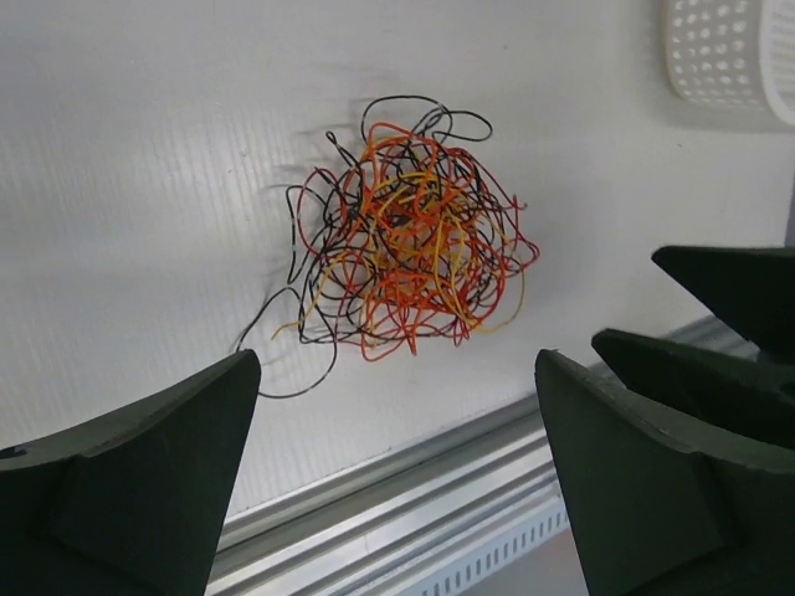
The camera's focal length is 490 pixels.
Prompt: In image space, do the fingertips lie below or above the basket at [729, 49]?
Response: The fingertips appear below the basket at [729, 49] in the photo.

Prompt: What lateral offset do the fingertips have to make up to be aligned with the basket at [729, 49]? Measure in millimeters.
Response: From here, 229 mm to the right.

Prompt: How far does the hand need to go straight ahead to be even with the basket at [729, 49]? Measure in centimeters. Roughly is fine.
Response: About 27 cm, forward only.

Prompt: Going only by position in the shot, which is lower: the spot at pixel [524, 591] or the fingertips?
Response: In the shot, the spot at pixel [524, 591] appears lower than the fingertips.

